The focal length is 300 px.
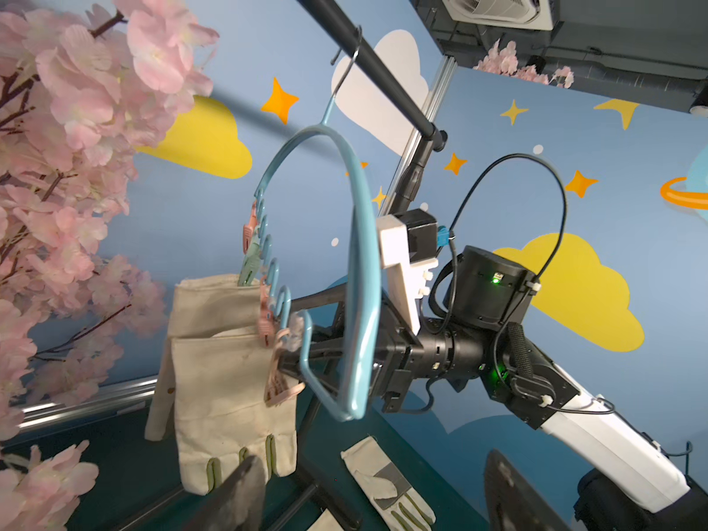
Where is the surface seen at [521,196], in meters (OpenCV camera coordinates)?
(0.414, -0.157, 0.719)

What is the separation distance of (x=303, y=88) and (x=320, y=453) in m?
0.734

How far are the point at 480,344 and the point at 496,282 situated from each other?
0.056m

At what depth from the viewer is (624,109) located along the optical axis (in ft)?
1.971

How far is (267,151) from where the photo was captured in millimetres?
595

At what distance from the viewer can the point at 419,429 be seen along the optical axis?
0.865 m

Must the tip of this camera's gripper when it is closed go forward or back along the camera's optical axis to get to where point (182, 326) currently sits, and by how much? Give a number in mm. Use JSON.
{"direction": "forward", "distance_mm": 159}

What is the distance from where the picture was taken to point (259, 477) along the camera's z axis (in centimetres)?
6.5

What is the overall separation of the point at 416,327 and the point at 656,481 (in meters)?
0.323

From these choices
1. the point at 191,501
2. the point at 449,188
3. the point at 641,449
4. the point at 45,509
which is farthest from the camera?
the point at 449,188

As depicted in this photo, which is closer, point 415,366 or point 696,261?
point 415,366

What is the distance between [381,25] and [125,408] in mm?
875

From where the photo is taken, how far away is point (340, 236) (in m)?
0.870

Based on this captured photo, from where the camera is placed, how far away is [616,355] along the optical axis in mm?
588

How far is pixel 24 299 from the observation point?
0.287 metres

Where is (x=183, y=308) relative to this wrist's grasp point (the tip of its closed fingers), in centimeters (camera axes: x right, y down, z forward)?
(-14.4, -2.4, 15.9)

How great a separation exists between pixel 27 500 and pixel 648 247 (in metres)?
0.922

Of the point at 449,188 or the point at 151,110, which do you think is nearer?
the point at 151,110

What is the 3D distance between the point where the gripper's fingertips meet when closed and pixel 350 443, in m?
0.756

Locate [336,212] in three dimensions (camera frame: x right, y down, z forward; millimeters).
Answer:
(-45, -128, 811)

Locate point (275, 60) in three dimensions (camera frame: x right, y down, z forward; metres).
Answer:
(-0.129, -0.317, 0.533)

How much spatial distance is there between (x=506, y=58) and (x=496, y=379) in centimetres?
91.3

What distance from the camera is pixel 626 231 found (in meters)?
0.589

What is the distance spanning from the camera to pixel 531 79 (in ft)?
2.386

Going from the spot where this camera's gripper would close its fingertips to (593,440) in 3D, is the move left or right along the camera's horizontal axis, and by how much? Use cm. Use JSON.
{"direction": "right", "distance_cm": 23.0}

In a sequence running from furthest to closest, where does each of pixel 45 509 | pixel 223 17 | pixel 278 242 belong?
pixel 278 242 → pixel 223 17 → pixel 45 509

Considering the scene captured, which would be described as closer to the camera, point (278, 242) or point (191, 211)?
point (191, 211)
